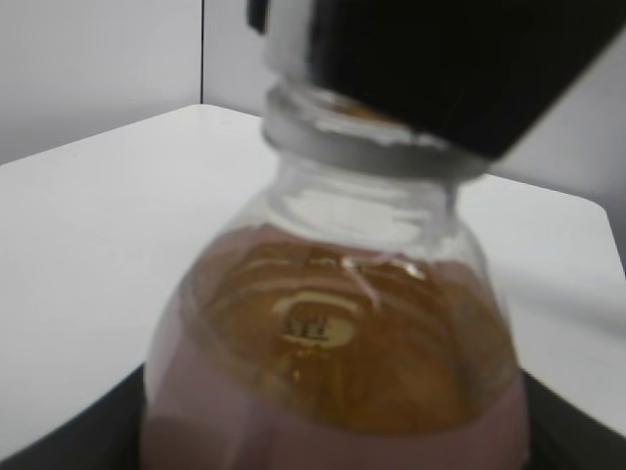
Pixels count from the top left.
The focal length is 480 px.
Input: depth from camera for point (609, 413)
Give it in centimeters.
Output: about 24.4 centimeters
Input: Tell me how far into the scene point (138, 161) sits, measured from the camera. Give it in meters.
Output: about 0.429 meters
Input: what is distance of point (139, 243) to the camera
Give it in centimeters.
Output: about 32.6 centimeters
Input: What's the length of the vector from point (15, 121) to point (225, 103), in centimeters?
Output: about 25.9 centimeters
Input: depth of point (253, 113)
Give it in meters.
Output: about 0.631 meters
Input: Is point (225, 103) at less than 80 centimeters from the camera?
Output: yes
